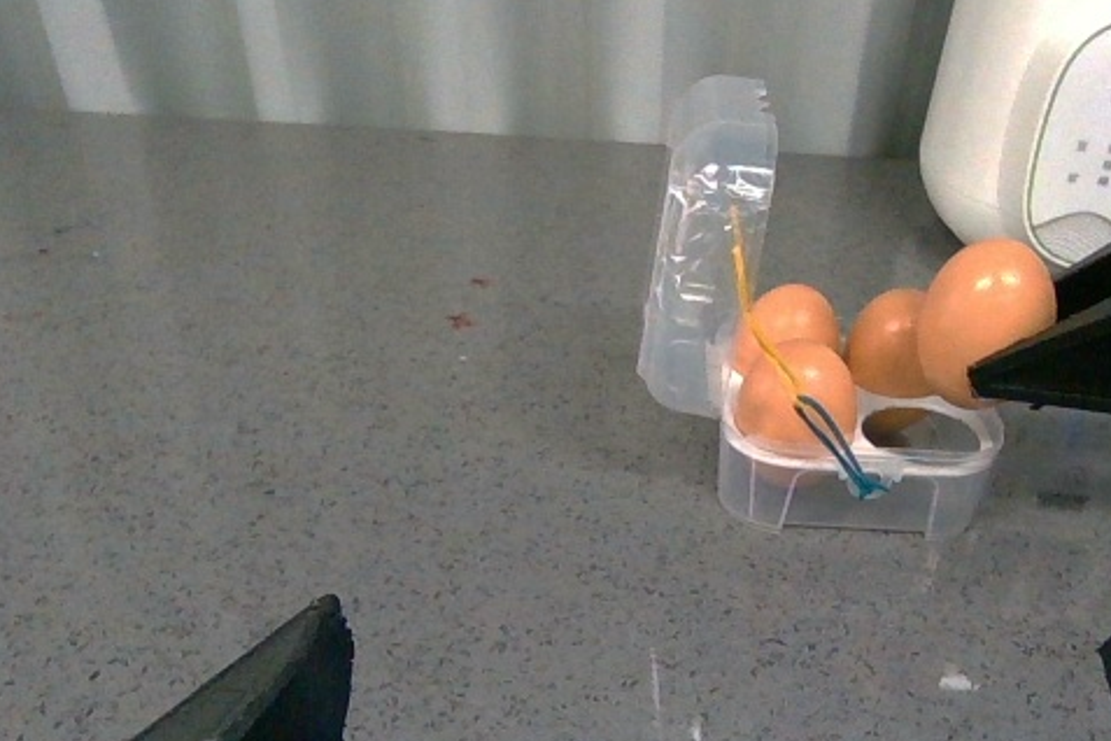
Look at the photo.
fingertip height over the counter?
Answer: The tips are 128 mm up.
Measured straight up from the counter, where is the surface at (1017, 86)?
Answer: It's 111 mm up.
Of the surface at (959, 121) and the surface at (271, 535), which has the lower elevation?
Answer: It's the surface at (271, 535).
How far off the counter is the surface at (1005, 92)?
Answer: Its height is 107 mm.
